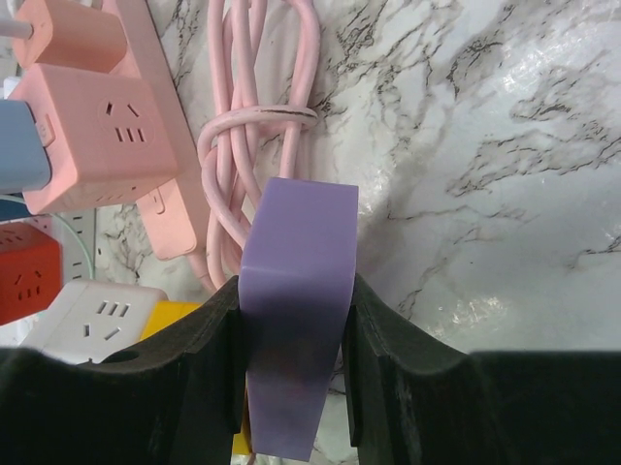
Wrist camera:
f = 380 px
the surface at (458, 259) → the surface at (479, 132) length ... 0.059 m
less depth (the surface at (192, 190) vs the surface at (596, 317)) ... the surface at (596, 317)
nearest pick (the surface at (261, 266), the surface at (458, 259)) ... the surface at (261, 266)
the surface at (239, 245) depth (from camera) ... 0.204 m
